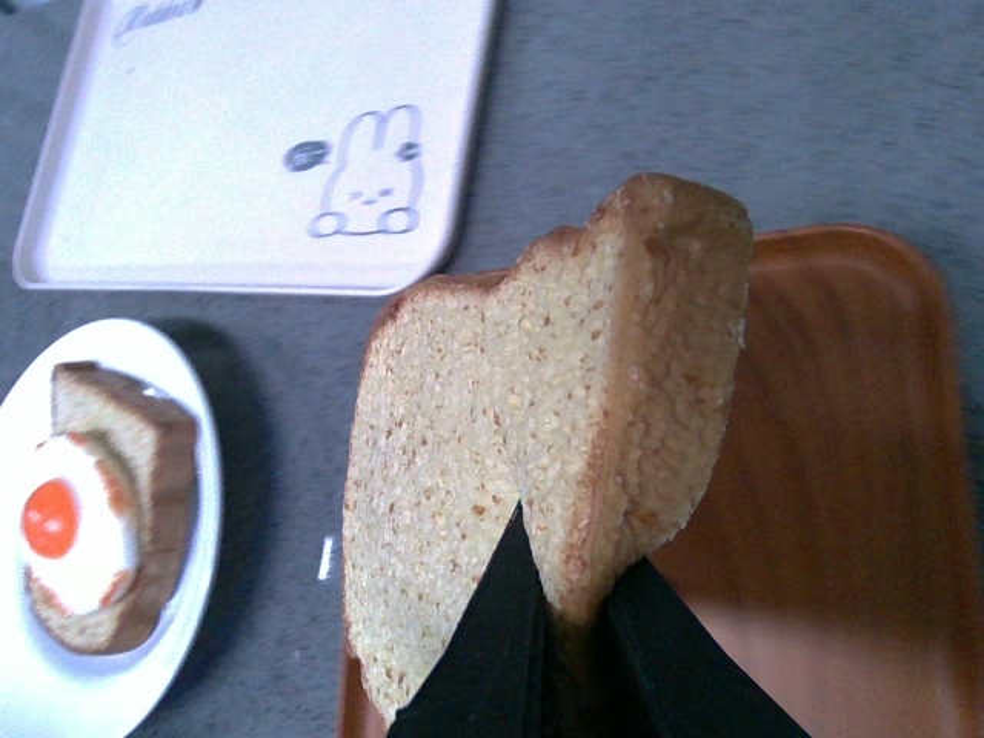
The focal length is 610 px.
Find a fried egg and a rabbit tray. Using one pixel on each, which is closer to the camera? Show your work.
Fried egg: at (80, 531), depth ≈ 30.4 cm
Rabbit tray: at (237, 146), depth ≈ 37.0 cm
Depths: 30.4 < 37.0
Closer: fried egg
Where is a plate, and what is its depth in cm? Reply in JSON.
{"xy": [56, 691], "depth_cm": 32.8}
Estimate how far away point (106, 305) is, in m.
0.402
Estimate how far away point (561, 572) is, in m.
0.075
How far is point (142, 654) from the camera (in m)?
0.301
